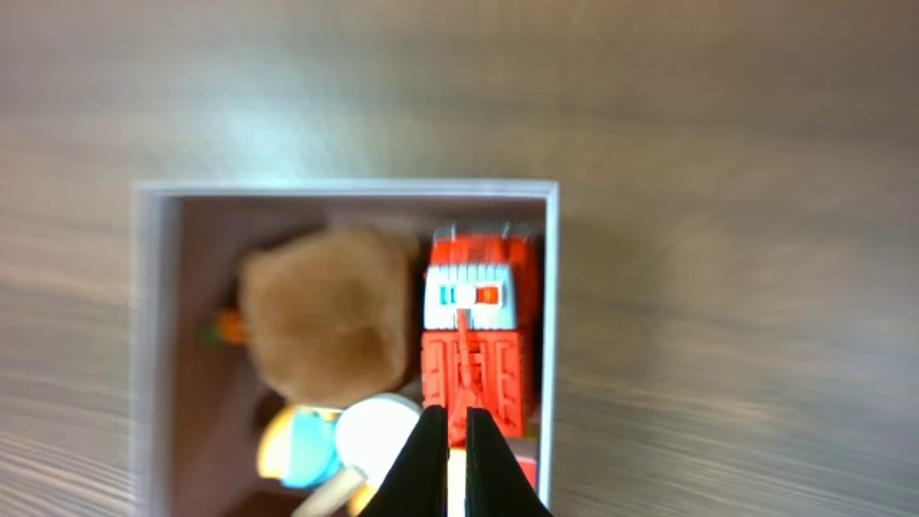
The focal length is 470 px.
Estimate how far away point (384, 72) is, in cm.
30.5
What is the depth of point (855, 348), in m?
0.243
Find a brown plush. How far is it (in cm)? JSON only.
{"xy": [326, 289], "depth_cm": 22.5}
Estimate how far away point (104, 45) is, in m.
0.357
